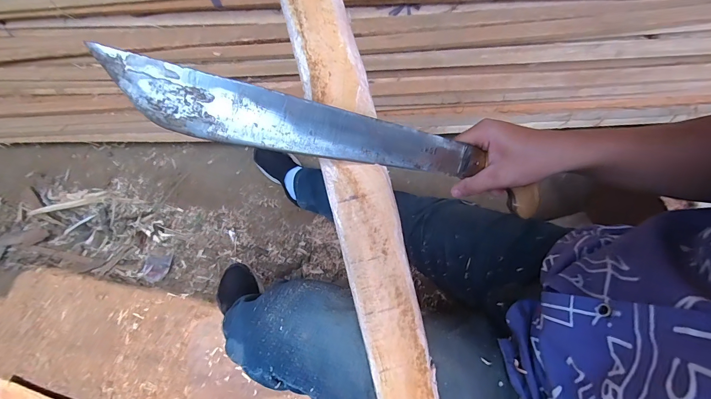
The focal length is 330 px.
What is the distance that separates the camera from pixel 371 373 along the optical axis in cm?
31.9

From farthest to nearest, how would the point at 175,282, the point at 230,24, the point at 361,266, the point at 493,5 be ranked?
the point at 175,282 → the point at 230,24 → the point at 493,5 → the point at 361,266

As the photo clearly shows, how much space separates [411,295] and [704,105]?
0.89 metres

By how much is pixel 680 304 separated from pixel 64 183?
1.51 meters

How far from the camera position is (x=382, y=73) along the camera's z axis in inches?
31.46

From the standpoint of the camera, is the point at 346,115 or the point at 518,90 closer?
the point at 346,115

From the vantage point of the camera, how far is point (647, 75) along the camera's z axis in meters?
0.70

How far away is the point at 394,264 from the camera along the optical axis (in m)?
0.31

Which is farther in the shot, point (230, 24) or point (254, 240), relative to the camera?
point (254, 240)

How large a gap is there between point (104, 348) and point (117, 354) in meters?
0.04

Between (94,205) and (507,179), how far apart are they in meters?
1.26

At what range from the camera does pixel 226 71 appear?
2.728 feet

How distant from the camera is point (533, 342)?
14.23 inches

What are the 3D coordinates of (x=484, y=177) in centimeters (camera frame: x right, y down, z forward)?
(13.1, -2.2, 33.4)

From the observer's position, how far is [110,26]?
0.89 meters

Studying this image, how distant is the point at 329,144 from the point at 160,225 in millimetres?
973

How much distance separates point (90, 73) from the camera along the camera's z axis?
89.5 cm

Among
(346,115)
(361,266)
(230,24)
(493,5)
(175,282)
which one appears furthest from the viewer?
(175,282)

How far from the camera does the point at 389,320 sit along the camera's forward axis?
0.31 m

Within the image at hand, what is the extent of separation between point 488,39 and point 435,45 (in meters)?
0.11

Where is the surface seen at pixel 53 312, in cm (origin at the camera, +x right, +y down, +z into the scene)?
(-83.8, 31.5, 91.2)

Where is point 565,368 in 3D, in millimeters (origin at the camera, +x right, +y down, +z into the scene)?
(190, 153, 298)

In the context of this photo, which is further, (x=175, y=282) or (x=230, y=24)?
(x=175, y=282)
